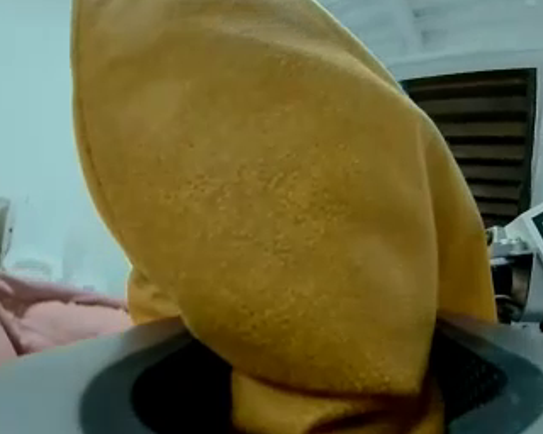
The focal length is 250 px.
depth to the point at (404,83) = 82.3 in
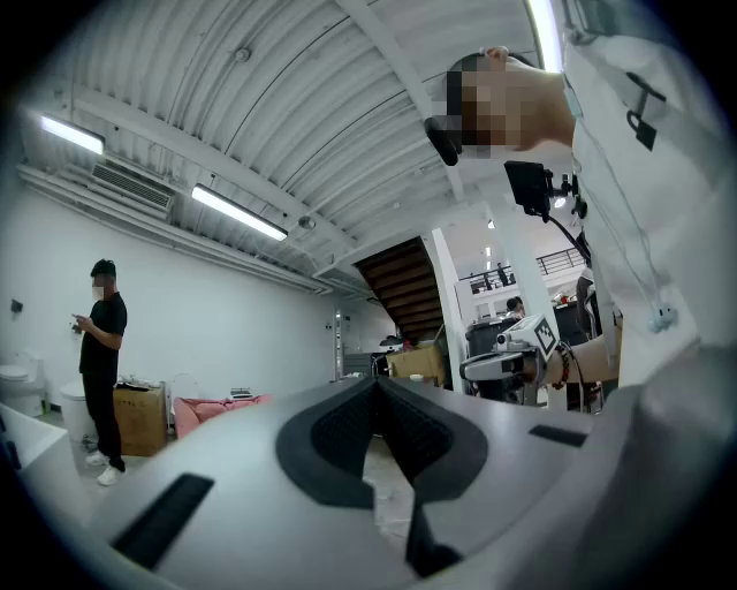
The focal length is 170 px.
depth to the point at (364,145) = 53.9 in
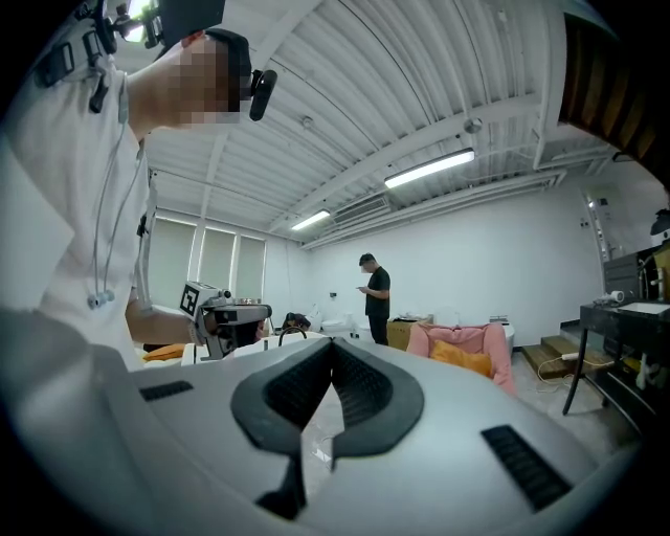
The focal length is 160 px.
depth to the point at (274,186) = 100.0 in
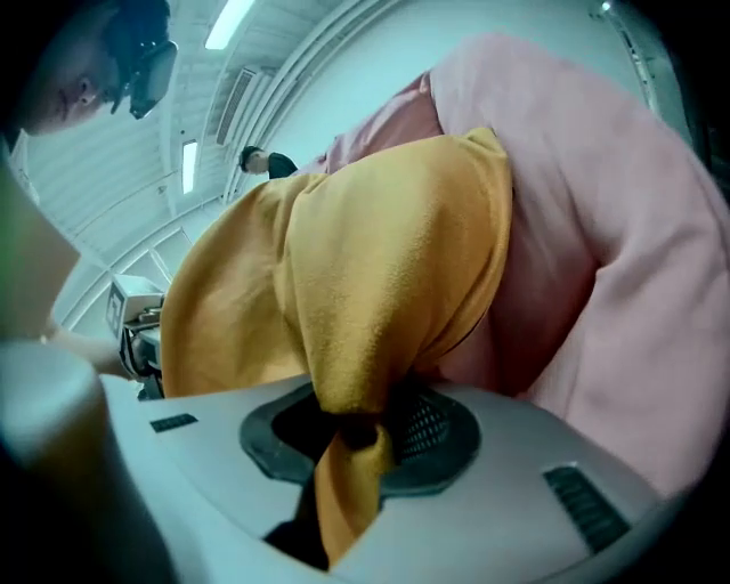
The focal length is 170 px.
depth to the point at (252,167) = 43.3 in
